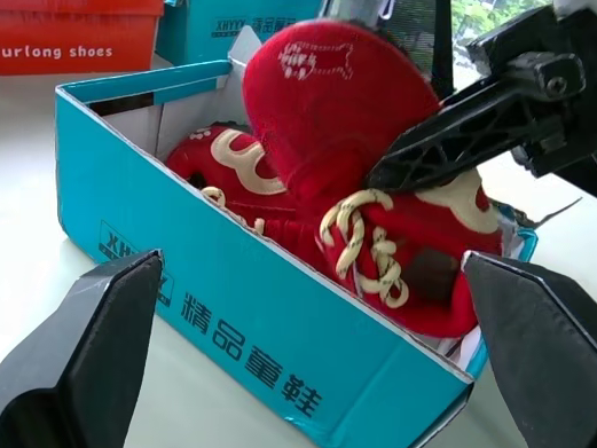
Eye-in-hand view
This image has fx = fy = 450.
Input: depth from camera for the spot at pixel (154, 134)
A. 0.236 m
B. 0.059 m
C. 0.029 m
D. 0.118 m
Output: A. 0.236 m
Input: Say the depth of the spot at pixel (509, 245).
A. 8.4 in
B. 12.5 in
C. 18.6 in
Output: A. 8.4 in
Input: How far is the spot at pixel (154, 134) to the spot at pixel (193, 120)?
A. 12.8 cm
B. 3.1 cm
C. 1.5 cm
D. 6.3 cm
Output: B. 3.1 cm
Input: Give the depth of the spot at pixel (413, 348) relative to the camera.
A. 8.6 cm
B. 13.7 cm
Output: B. 13.7 cm
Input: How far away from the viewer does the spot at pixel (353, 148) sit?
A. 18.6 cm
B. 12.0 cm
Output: A. 18.6 cm
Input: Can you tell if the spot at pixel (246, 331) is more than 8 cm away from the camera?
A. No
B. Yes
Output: B. Yes
